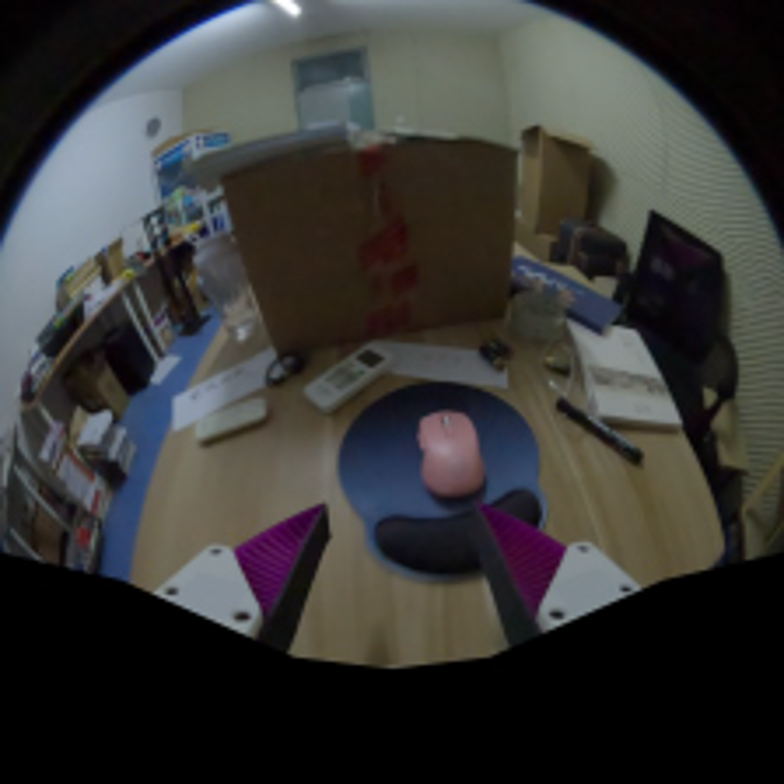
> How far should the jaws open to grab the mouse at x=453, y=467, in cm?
5.2
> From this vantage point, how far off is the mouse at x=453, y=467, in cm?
28.2
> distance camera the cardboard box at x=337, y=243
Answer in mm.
376
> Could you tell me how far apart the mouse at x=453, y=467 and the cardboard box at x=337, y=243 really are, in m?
0.317
